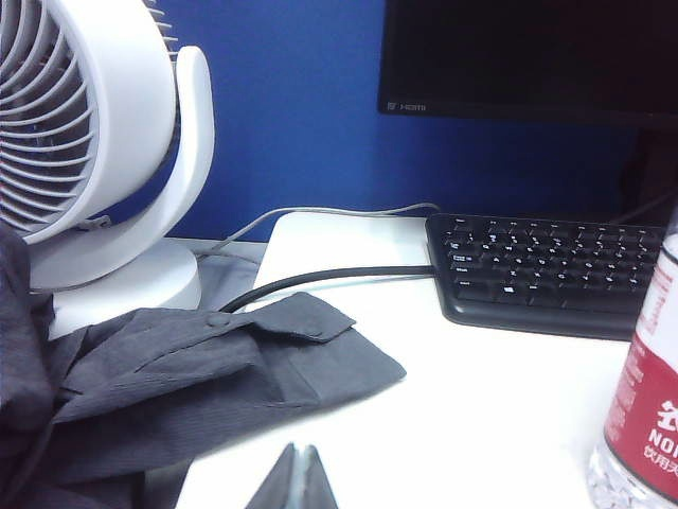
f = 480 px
Q: Pixel <130, 395> vs pixel <226, 40>: is the first one nearer the camera? Reply YES or NO.
A: YES
Q: Please report the distance between the lens and pixel <293, 426>.
A: Pixel <293, 426> sits about 25.3 cm away.
Q: Checking: how far is pixel <106, 434> from my camera right now?
A: Maybe 20.6 cm.
Q: Estimate depth: pixel <619, 117>.
A: 40.4 cm from the camera.
Q: Which one is less deep in the scene, pixel <355, 406> or pixel <13, 269>?
A: I'd say pixel <13, 269>.
Q: From pixel <619, 117>, how far is pixel <106, 434>?
A: They're about 42.9 cm apart.
